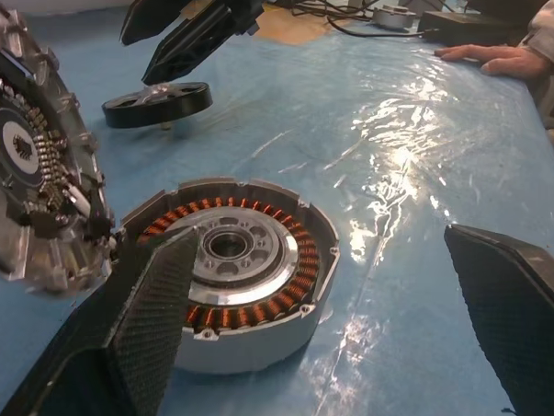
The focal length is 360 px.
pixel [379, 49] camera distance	0.57 metres
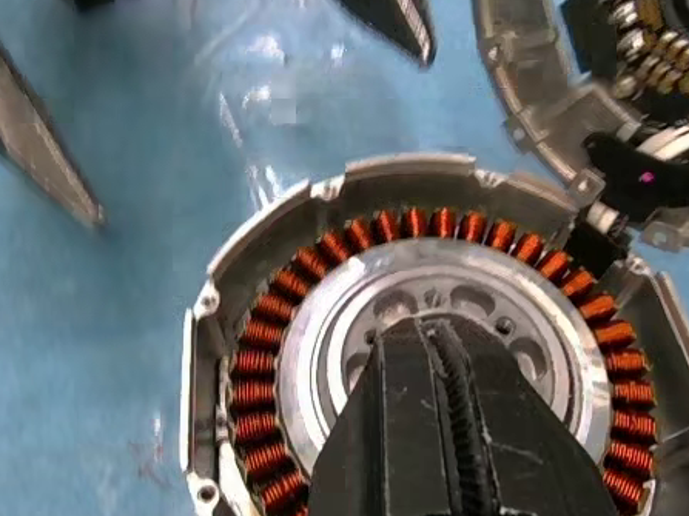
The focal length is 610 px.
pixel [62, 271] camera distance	0.14 metres
